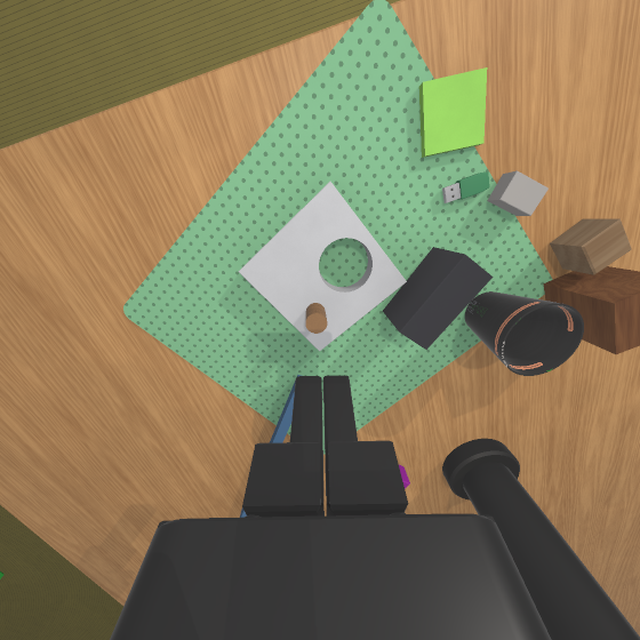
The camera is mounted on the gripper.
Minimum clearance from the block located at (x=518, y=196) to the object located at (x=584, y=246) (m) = 0.045
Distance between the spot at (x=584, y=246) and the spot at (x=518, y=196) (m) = 0.069
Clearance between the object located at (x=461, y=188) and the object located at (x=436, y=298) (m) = 0.036
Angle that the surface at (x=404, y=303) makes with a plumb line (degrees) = 0
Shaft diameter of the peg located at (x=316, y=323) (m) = 0.018
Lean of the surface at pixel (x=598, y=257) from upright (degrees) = 90
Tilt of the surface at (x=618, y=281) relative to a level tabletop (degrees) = 90
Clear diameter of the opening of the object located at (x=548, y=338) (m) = 0.059
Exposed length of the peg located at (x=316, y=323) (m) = 0.027
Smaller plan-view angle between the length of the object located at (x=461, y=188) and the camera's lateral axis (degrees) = 19
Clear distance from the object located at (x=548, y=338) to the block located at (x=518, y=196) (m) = 0.065
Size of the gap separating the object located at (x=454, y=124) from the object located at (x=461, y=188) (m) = 0.020
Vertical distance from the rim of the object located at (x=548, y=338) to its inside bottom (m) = 0.064
